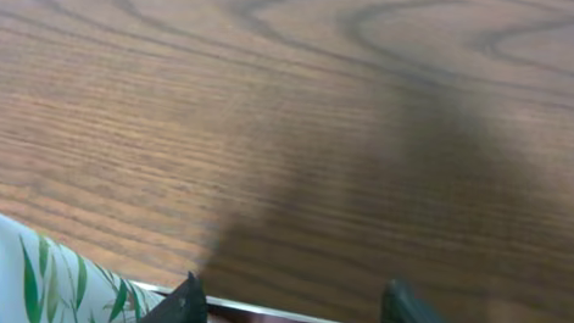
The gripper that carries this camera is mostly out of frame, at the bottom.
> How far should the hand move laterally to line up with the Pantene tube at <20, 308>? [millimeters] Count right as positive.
-44
